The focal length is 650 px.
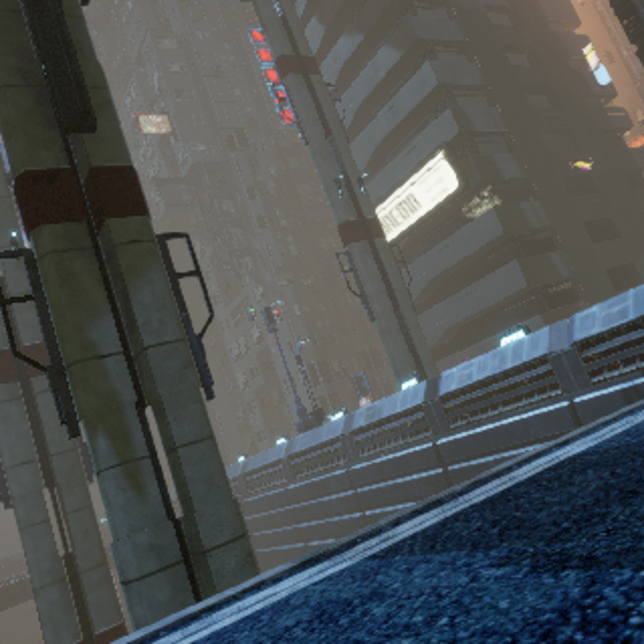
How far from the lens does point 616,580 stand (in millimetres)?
2197

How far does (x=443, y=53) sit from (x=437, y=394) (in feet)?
73.8

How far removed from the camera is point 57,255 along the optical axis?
439 inches

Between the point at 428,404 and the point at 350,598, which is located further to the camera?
the point at 428,404

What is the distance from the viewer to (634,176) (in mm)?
41998

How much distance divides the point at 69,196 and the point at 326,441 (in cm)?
2009

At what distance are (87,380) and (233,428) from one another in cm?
5977

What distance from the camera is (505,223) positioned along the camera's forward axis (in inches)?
1310

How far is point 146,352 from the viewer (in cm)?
1135

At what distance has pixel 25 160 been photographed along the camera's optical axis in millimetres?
11456

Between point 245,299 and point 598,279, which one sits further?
point 245,299

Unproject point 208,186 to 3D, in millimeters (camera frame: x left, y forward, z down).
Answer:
(10659, 60116, -12712)

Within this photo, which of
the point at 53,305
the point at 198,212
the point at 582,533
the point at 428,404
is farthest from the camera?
the point at 198,212

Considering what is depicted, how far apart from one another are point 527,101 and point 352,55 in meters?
11.1

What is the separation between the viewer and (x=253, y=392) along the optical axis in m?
65.2

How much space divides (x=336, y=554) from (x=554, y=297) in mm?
31370

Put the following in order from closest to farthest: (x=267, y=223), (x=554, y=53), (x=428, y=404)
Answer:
(x=428, y=404), (x=554, y=53), (x=267, y=223)

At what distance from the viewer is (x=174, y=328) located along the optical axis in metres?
11.8

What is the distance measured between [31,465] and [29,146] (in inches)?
455

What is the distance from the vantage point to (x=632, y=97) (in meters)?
53.7

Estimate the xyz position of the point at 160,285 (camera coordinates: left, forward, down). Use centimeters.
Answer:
(300, 1191, -68)

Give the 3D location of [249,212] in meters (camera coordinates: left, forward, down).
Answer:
(6.80, 59.53, -10.14)

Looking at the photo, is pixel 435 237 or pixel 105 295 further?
pixel 435 237
